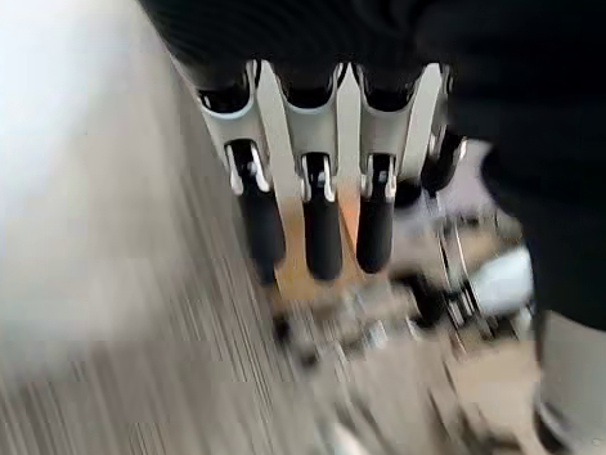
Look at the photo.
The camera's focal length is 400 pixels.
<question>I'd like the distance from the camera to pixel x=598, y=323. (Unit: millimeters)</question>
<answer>Somewhere near 91 millimeters.</answer>
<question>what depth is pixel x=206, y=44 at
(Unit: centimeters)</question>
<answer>Somewhere near 8.3 centimeters.</answer>
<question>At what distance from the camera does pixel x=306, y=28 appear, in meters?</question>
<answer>Depth: 0.074 meters.</answer>
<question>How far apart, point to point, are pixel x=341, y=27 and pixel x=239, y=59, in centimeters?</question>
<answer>I get 2.3 centimeters.</answer>
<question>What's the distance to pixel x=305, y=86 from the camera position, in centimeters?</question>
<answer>The camera is 12.2 centimeters from pixel x=305, y=86.</answer>
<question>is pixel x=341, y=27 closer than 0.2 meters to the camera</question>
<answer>yes</answer>
